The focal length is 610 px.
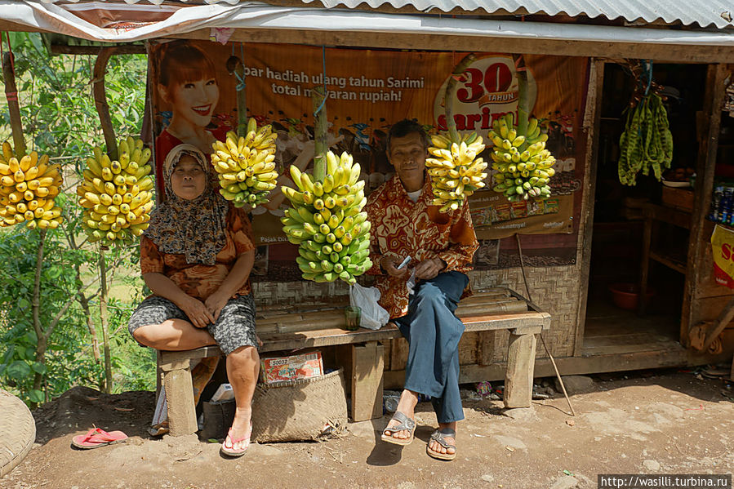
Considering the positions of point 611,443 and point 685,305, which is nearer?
point 611,443

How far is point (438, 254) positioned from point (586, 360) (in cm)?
187

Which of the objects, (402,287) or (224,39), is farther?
(402,287)

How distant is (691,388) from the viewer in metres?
5.03

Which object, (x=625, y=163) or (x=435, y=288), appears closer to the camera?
(x=435, y=288)

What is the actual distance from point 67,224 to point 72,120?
4.58ft

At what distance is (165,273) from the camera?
153 inches

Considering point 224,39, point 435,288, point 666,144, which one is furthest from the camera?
point 666,144

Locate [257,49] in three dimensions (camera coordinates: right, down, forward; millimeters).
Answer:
(-728, -1298, 4082)

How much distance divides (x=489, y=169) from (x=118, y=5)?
9.14 feet

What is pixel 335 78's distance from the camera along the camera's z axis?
428 centimetres

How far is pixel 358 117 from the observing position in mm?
4371

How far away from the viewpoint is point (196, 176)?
3.70 meters

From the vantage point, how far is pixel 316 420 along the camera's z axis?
12.8 ft

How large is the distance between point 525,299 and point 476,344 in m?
0.53

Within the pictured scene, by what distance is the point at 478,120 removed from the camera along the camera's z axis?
15.0 ft

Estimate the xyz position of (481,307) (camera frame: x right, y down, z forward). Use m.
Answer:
(0.82, 0.45, 4.41)

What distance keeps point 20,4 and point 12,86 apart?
1.90 feet

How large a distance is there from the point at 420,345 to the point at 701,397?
2.62m

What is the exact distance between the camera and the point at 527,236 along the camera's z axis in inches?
190

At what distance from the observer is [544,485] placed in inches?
141

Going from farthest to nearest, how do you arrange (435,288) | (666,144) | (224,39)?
1. (666,144)
2. (435,288)
3. (224,39)

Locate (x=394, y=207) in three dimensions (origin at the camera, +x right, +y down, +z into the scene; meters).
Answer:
(0.19, -0.25, 4.15)
